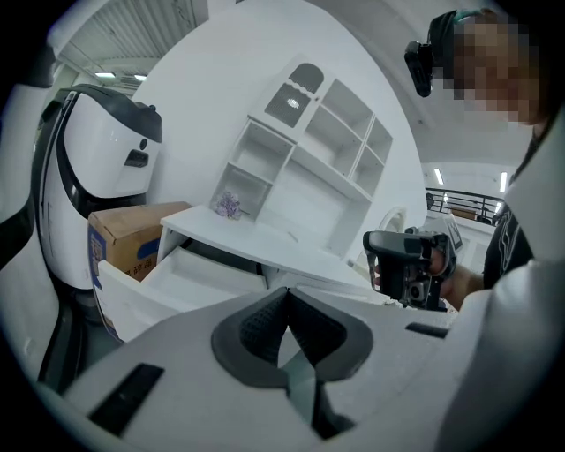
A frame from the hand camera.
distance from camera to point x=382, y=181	119.5cm
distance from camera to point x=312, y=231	110.0cm
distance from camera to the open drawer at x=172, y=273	36.1cm
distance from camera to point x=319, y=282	45.8cm
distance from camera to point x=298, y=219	103.9cm
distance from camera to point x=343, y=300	8.0cm
